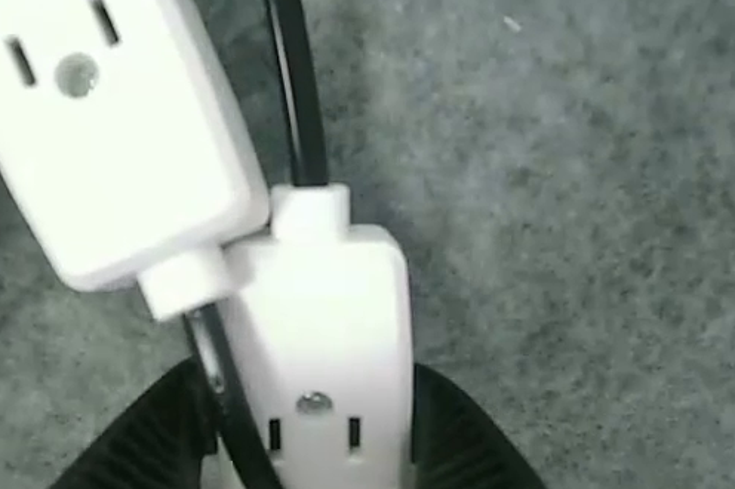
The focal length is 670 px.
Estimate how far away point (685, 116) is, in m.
0.121
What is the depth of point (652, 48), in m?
0.118
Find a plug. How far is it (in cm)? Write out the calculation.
Pixel: (319, 334)
Opposite edges: (238, 369), (412, 361)
Size in the image = sqrt((412 - 238)**2 + (369 - 361)**2) = 174 px
True size ~ 3.1 cm
Distance from the camera = focal length * true size / size in the image = 670 * 3.1 / 174 = 11.9 cm
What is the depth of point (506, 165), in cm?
12.1
